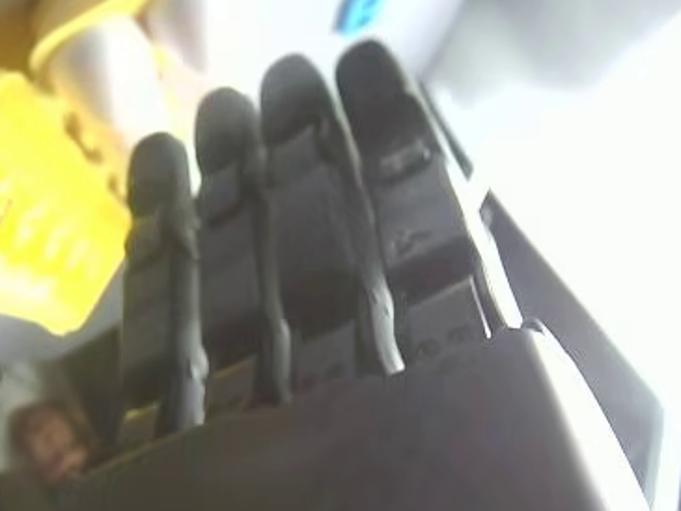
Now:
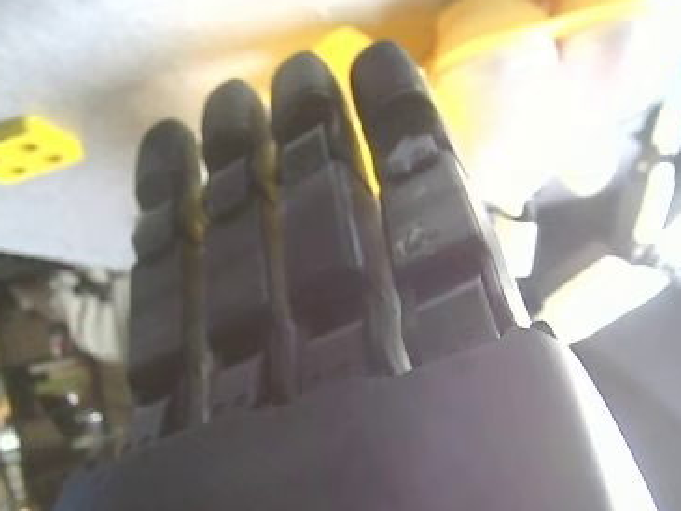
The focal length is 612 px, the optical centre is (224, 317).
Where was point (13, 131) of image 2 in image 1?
out of view
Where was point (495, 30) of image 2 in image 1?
[70, 16]
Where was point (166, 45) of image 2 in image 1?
out of view
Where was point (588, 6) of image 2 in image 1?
out of view
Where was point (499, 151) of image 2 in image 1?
[125, 125]
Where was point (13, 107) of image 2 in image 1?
out of view
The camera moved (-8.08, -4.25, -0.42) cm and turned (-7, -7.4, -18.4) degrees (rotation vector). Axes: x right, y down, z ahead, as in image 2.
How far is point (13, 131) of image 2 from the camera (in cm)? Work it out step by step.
In image 1: out of view, so can't triangulate
Depth by eye ≈ 23.0 cm
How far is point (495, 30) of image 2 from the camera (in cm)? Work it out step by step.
In image 1: (70, 16)
Lens distortion: small
With the camera's turn undone = (70, 16) rotated by (7, 7.4, 18.4) degrees = (263, -101)
Disparity in x = 263 − 495 = -232 px
Pixels from centre = 263 − 224 = 39 px
Depth = (focal length × move right − pixels from centre × move ahead) / disparity = (612 × (-8.08) − 39 × (-0.42)) / (-232) = (-4944.96 − (-16.38)) / (-232) = -4928.58 / (-232) = 21.2 cm
